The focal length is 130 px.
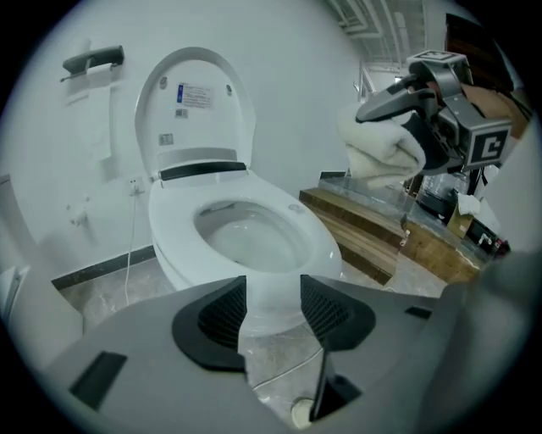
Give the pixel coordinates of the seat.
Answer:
[314,236]

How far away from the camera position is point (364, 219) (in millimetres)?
885

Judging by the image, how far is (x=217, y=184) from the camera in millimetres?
388

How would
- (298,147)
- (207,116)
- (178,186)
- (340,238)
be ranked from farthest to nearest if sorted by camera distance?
(298,147) > (340,238) > (207,116) > (178,186)

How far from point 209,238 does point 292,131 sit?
38.60 inches

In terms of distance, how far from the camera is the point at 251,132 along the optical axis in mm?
466

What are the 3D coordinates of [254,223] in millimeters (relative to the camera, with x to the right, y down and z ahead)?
(-64, 26, 479)

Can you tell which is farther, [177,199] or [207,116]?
[207,116]

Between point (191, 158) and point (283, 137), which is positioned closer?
point (191, 158)

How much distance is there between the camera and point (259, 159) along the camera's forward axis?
0.840 meters

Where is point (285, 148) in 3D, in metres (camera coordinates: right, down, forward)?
(0.115, -0.539, 0.941)

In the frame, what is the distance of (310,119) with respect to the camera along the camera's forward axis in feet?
3.162

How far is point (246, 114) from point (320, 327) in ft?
2.104

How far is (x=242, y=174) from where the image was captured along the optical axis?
459 mm

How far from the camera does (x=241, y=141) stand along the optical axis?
49.2 cm

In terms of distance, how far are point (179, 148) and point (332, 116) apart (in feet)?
5.086

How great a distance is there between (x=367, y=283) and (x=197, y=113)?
1170 millimetres

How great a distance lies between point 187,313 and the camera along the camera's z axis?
4.3 cm
